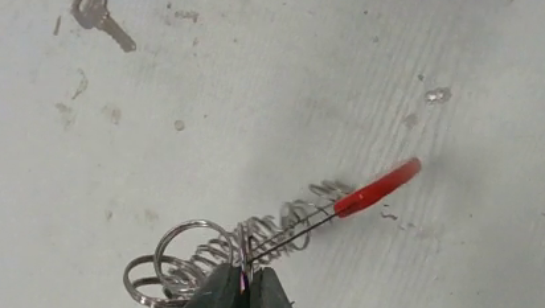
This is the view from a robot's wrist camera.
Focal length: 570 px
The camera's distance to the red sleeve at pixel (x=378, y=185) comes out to 28.8 cm.
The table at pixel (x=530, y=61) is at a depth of 25.9 cm.
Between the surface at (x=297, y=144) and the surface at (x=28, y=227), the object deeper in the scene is the surface at (x=28, y=227).
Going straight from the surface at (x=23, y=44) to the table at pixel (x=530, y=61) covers 30.5 cm.
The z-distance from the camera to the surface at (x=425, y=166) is 27.9 cm.
